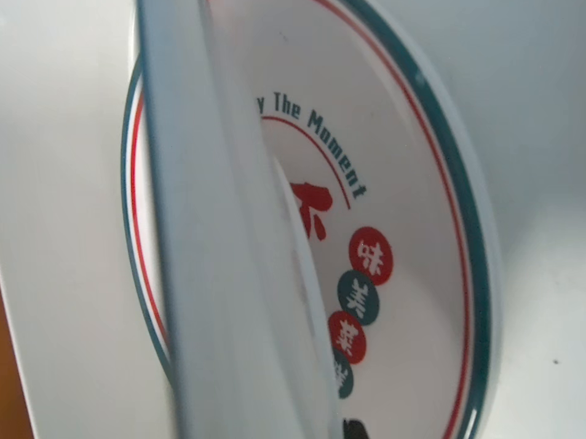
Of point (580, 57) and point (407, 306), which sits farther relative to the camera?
point (407, 306)

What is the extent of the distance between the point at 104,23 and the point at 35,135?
0.063 metres

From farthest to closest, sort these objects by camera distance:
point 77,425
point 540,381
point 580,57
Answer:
point 77,425
point 540,381
point 580,57

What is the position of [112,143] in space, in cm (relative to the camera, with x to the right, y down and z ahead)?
(-10.0, -4.0, 23.8)

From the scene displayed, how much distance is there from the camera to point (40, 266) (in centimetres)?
22.1

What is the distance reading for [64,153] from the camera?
0.226 metres

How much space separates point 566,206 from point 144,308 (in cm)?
19.5

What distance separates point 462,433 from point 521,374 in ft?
0.080

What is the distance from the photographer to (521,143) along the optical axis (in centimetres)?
10.4

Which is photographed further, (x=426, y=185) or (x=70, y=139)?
(x=70, y=139)

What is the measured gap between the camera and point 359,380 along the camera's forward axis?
14.2 centimetres

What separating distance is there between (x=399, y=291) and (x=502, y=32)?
2.84 inches

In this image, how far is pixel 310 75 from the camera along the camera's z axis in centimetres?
12.8

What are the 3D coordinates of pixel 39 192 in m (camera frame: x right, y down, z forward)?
(-0.129, -0.013, 0.221)

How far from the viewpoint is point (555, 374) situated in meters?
0.110

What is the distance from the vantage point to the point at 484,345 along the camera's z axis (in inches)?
4.03

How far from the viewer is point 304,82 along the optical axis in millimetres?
131

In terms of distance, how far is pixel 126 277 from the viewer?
0.241 metres

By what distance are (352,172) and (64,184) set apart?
0.171 metres

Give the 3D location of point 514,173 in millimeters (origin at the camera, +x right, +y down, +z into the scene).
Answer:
(59, -12, 107)

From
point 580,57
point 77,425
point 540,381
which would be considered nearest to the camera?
point 580,57

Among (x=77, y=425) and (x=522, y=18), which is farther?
(x=77, y=425)

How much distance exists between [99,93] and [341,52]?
169 millimetres
